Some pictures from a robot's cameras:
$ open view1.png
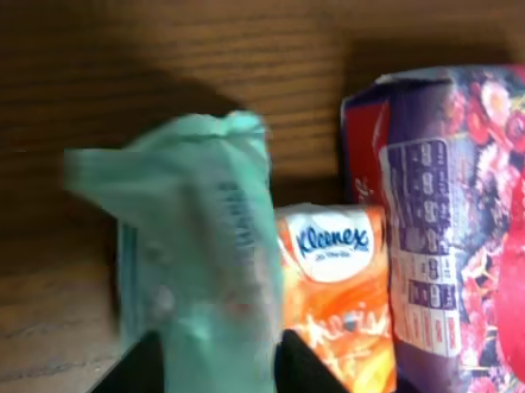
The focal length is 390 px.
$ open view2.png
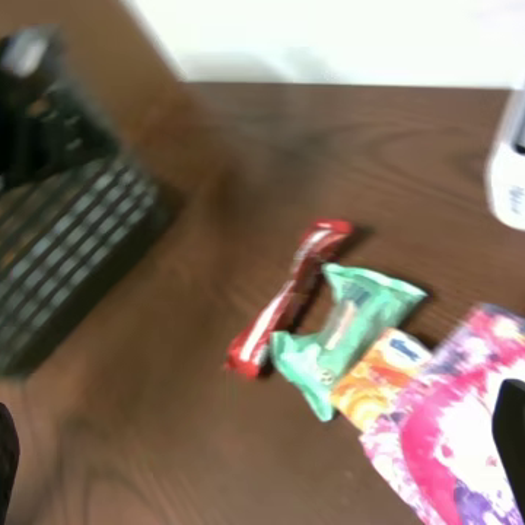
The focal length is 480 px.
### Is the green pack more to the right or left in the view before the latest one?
left

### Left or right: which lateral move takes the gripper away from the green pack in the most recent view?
left

